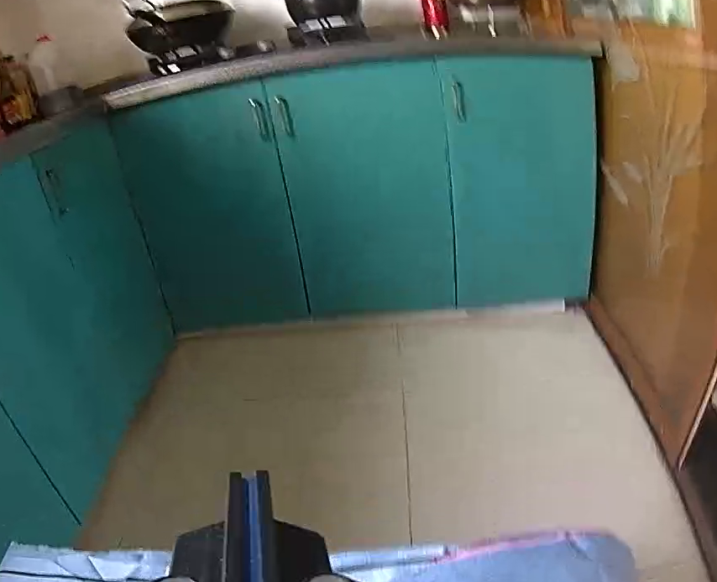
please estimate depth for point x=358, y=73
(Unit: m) 1.159 m.
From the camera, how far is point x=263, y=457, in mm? 1093 mm.
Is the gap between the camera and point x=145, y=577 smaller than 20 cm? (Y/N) N.
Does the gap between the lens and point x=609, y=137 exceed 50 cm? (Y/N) Y.
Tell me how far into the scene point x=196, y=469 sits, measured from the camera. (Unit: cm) 106.4 cm.
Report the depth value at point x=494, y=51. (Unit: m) 1.129 m.
